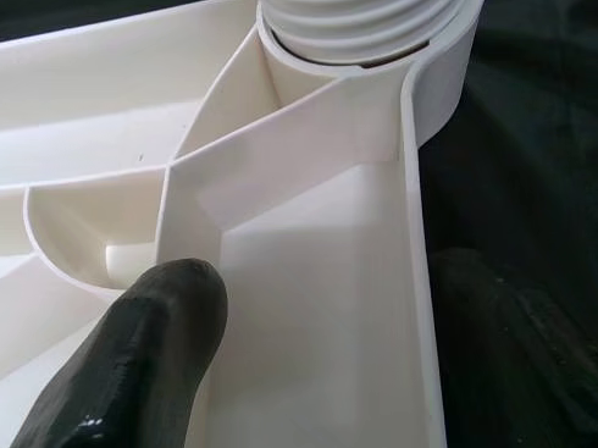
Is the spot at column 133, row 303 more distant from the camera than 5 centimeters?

yes

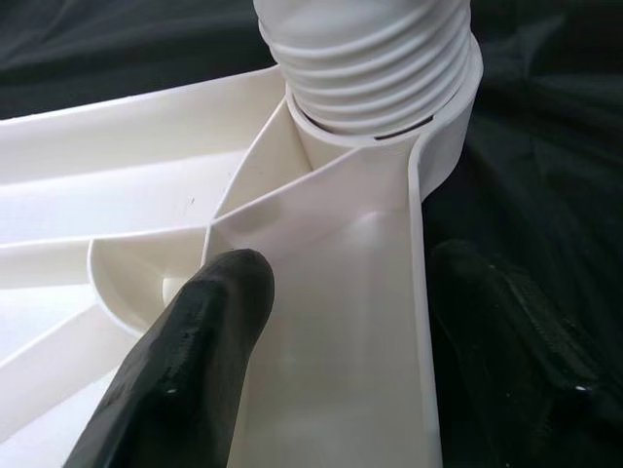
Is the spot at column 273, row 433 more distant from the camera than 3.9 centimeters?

yes

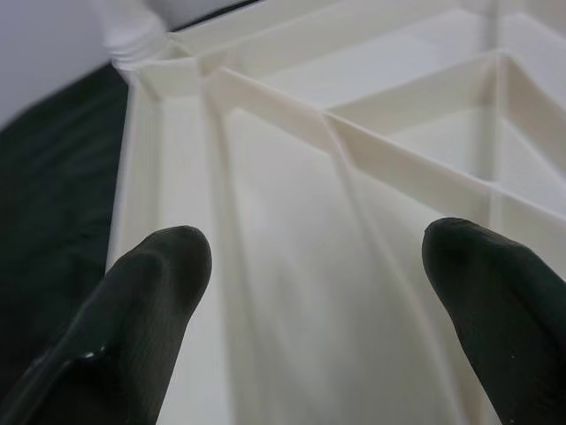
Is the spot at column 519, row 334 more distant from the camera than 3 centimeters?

yes

